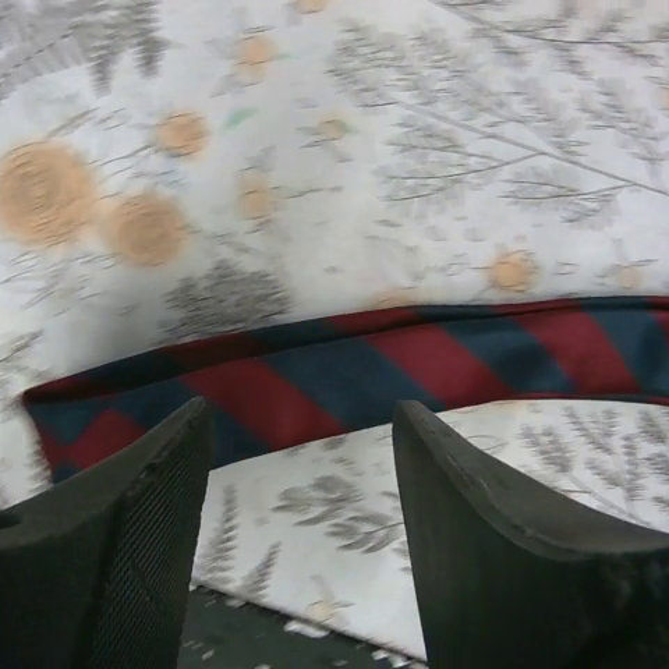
The off-center distance of the floral table cover at column 41, row 187 from the gripper centerline is 99 mm to the left.
The fingertips would draw level with the floral table cover at column 41, row 187 after a forward move of 106 mm.
